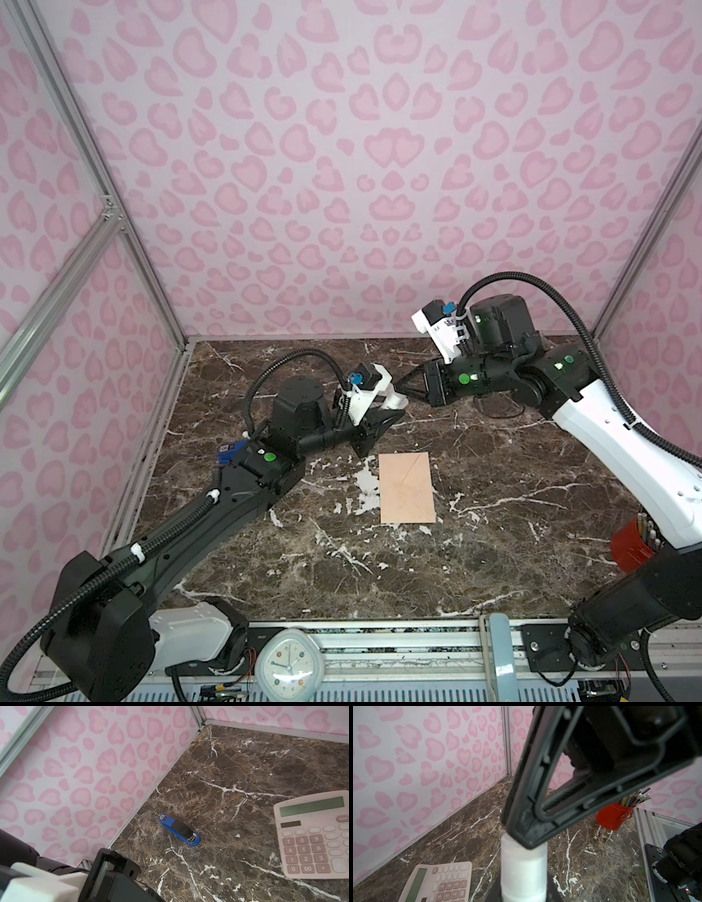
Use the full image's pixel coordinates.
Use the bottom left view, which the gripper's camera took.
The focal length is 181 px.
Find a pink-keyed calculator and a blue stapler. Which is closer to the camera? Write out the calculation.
Pink-keyed calculator: at (323, 836), depth ≈ 33.2 cm
Blue stapler: at (179, 831), depth ≈ 47.4 cm
Depths: 33.2 < 47.4
Closer: pink-keyed calculator
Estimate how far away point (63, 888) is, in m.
0.086
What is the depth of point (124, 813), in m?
0.773
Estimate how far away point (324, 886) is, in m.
0.319
